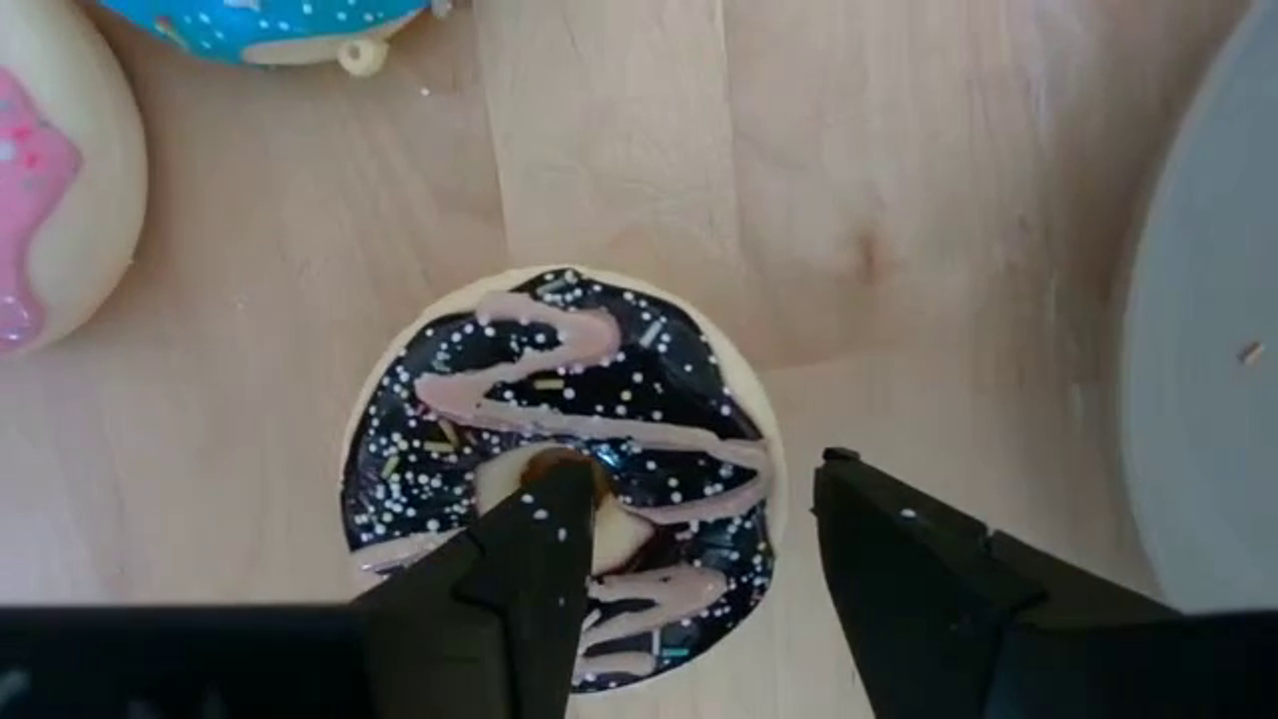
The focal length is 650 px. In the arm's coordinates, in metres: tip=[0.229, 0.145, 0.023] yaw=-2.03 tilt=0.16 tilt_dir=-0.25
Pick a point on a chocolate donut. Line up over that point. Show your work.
Chocolate donut: at (679, 392)
Spot straight below the gripper: (702, 465)
Gap right in the picture ~ -0.004 m
Gap up in the picture ~ 0.013 m
Picture right, in the arm's axes = (cos(yaw), sin(yaw)) = (cos(-2.03), sin(-2.03)) = (-0.443, -0.896)
Picture up, in the arm's axes = (-sin(yaw), cos(yaw)) = (0.896, -0.443)
Move = gap right * picture right + gap up * picture up = -0.004 * (-0.443, -0.896) + 0.013 * (0.896, -0.443) = (0.013, -0.002) m
Goal = tip + move = (0.229, 0.145) + (0.013, -0.002) = (0.242, 0.143) m
Length of the move = sqrt(0.013**2 + (-0.002)**2) = 0.013 m
Lined up already (within 0.02 m)? 0.013 < 0.02, so yes
